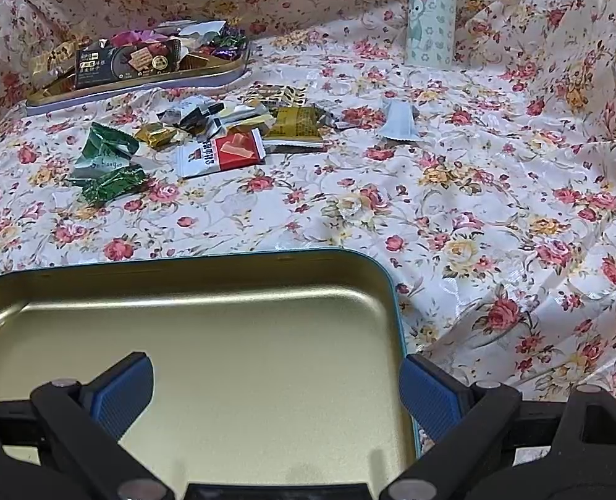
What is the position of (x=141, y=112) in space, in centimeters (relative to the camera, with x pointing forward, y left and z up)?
(50.2, 19.4, 16.3)

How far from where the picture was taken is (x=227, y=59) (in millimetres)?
525

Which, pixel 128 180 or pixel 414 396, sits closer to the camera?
pixel 414 396

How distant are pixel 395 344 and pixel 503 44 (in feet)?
1.514

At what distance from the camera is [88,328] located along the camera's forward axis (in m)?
0.290

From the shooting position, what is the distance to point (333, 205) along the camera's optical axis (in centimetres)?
33.7

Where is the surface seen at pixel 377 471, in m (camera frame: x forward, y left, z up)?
(0.205, -0.035, -0.107)

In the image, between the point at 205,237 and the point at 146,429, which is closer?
the point at 146,429

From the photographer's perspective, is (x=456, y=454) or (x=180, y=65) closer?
(x=456, y=454)

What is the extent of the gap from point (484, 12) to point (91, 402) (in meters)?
0.643

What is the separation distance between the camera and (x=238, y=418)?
0.764 feet

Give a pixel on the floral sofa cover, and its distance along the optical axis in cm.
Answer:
(516, 225), 32.8 cm

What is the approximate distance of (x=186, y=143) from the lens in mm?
439

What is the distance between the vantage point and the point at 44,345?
11.07 inches

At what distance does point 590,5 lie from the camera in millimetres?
365

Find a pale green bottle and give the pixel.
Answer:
(432, 2)

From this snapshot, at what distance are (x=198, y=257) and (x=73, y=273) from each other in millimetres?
99

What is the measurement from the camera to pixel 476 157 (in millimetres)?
396

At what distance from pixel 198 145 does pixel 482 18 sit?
0.427 m
